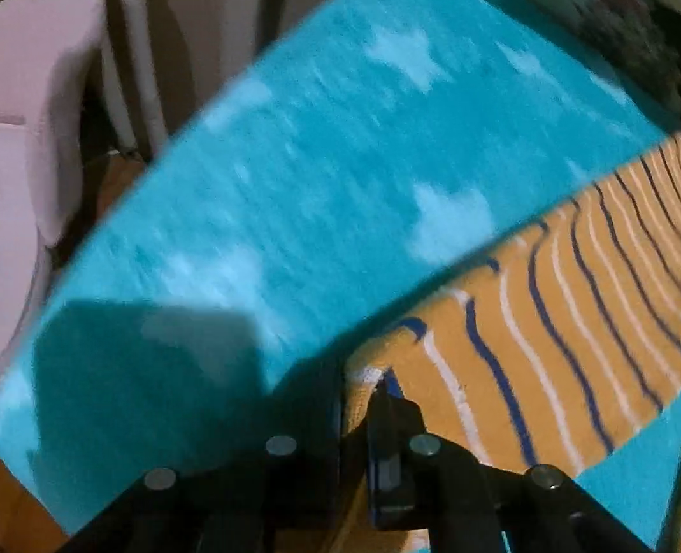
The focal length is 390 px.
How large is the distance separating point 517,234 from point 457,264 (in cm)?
3.1

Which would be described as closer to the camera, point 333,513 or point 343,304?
point 333,513

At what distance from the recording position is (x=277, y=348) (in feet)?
0.465

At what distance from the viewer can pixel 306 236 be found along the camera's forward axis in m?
0.156

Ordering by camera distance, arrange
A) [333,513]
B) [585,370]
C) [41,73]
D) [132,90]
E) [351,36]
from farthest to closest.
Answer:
[132,90], [41,73], [351,36], [585,370], [333,513]

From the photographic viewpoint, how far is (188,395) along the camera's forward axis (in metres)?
0.132

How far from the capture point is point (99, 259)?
0.451 ft

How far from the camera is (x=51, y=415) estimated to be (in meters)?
0.119

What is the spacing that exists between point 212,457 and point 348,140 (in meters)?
0.145

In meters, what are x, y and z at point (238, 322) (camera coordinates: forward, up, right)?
(0.142, -0.017, -0.038)

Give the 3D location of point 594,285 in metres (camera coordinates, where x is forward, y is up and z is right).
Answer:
(0.164, -0.005, 0.125)

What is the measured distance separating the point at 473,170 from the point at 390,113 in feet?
0.167

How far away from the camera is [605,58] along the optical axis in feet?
0.833

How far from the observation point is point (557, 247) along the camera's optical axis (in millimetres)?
165

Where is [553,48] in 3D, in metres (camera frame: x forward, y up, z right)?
(0.246, 0.186, 0.174)

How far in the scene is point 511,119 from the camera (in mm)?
202

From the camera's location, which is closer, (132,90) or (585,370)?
(585,370)

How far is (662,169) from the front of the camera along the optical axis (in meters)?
0.211

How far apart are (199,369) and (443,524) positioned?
10.5 centimetres

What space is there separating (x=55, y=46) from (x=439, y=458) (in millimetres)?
587

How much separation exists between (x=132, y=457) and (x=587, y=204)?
0.243m

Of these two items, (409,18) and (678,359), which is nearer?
(678,359)

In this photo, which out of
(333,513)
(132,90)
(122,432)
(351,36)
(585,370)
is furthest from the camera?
(132,90)
